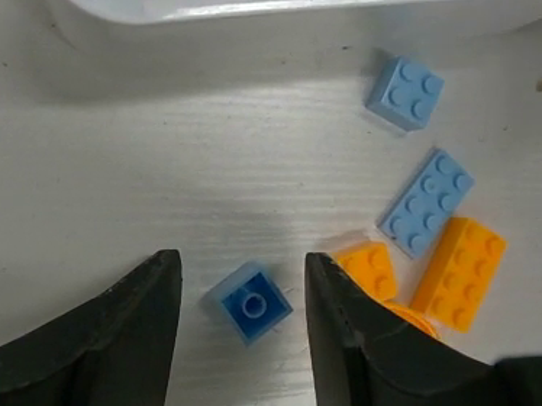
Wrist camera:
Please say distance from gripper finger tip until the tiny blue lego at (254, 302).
11 mm

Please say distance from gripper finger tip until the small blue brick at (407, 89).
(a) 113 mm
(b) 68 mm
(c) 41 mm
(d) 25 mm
b

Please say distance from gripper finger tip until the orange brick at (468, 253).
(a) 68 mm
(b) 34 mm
a

